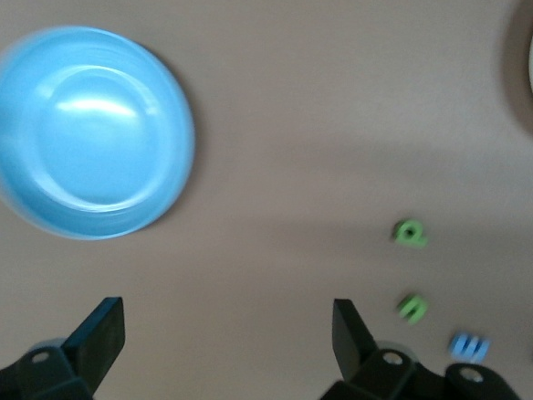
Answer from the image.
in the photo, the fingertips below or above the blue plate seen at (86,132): below
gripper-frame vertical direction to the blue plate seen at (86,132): up
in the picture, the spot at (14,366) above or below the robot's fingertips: below
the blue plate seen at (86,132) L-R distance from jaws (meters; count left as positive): 0.153
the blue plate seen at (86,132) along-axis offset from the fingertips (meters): 0.196
